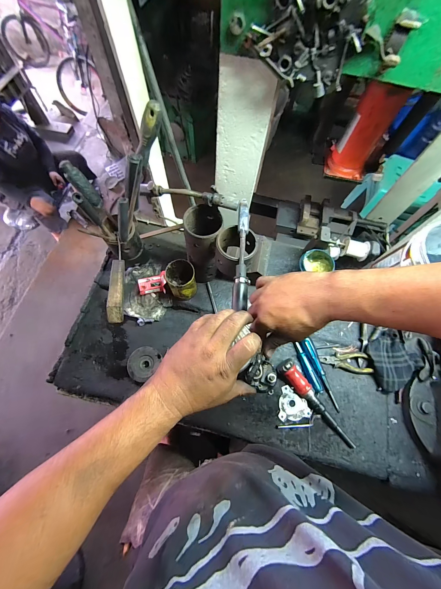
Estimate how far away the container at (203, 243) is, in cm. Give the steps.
Edge pixels: (203, 203), (203, 283)
Real size across the line of sight ≈ 20.6 cm
Size in the image = 283 - 203 = 80 px
Focal length ≈ 240 px
Depth = focal length · real size / size in the image = 240 · 20.6 / 80 = 61.8 cm
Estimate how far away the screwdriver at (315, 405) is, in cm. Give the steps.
Edge pixels: (283, 361), (350, 449)
Real size across the line of sight ≈ 27.3 cm
Size in the image = √((350 - 283)² + (449 - 361)²) = 111 px
Depth = focal length · real size / size in the image = 240 · 27.3 / 111 = 59.0 cm
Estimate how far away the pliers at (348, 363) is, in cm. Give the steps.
Edge pixels: (321, 362), (368, 362)
Real size across the line of sight ≈ 12.7 cm
Size in the image = 368 - 321 = 47 px
Depth = focal length · real size / size in the image = 240 · 12.7 / 47 = 64.9 cm
